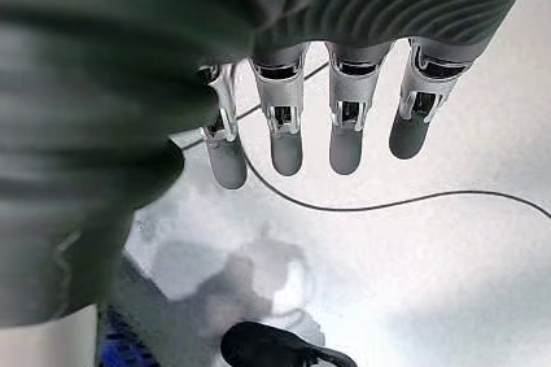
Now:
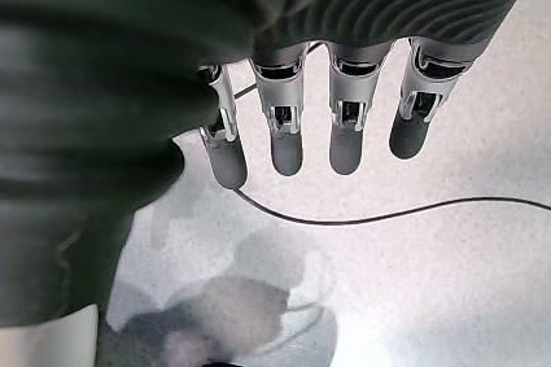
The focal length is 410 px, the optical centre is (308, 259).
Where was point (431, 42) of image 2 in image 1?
on the gripper
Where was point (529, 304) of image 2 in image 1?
[504, 278]
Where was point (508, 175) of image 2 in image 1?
[489, 172]
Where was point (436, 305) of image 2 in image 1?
[427, 278]
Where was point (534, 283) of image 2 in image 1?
[509, 261]
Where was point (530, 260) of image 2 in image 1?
[506, 242]
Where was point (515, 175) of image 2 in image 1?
[495, 172]
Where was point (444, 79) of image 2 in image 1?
on the gripper
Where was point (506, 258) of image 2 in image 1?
[485, 241]
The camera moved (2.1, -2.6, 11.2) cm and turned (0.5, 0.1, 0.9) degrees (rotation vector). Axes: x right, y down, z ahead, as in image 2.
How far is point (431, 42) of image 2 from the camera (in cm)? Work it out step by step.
Match in image 1: it moves with the camera, so can't triangulate
Estimated depth: about 9.4 cm
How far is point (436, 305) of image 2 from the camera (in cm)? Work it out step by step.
Match in image 1: (427, 278)
Lens distortion: small
Without the rotation = (427, 278) rotated by (-0.5, -0.1, -0.9) degrees = (427, 280)
Shift in y = 280 - 305 = -25 px
Pixels from centre = 280 - 259 = 21 px
Depth = (focal length * move down - pixels from centre * move ahead) / shift = (410 * (-2.6) - 21 * 11.2) / (-25) = (-1066 - 235.2) / (-25) = -1301.2 / (-25) = 52.0 cm
